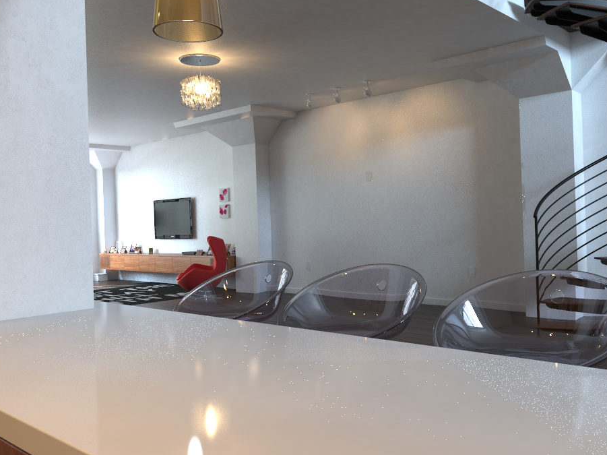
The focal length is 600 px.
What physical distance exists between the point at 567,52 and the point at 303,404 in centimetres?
648

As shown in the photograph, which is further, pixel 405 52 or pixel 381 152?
pixel 381 152

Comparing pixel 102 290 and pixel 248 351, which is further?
pixel 102 290

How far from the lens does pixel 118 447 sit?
888 mm

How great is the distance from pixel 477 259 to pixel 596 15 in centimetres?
368

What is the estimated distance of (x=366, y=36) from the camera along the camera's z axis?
19.2ft

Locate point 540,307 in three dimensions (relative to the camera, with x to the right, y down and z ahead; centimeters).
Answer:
(71, 24, 178)

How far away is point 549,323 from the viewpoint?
69.3 inches

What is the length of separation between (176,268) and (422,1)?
784 centimetres

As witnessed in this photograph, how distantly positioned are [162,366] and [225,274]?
52.6 inches

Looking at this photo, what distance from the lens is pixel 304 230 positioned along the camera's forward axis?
9773 mm

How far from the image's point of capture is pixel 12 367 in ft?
4.71

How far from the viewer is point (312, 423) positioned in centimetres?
96

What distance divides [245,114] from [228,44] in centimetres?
344

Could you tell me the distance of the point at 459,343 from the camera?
5.63 feet

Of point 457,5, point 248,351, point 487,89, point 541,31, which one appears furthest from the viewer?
point 487,89

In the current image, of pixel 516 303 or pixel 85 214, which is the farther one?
pixel 85 214

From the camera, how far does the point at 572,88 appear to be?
256 inches

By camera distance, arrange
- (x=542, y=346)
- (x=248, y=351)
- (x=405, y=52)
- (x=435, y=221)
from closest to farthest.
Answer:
(x=248, y=351) < (x=542, y=346) < (x=405, y=52) < (x=435, y=221)

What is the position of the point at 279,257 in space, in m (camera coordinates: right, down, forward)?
(-0.41, 0.50, 10.19)

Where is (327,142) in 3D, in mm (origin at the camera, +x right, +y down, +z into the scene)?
(371, -1336, 9375)

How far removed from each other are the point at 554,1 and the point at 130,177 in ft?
34.2

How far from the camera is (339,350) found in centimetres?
150
